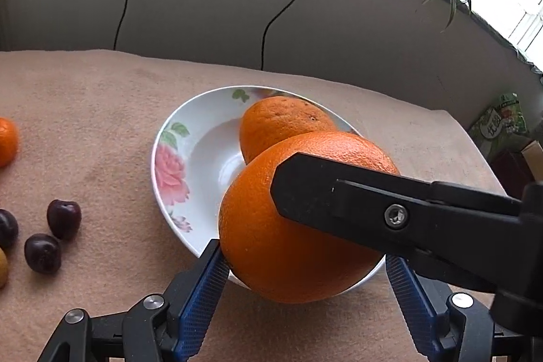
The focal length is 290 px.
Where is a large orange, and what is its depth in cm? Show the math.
Position in the image: (272, 120)
Edge pixels: (239, 137), (318, 107)
Apparent size = √((318 − 239)² + (137 − 107)²) = 85 px
True size ≈ 5.8 cm
Depth = focal length × true size / apparent size = 290 × 5.8 / 85 = 19.8 cm
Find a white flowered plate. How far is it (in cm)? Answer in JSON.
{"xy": [196, 158], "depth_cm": 19.2}
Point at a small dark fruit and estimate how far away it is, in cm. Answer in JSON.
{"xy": [64, 214], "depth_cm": 12.4}
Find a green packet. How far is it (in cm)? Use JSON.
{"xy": [499, 128], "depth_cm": 71.8}
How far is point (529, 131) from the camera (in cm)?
93.2
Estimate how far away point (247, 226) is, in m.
0.091
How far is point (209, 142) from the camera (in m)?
0.207
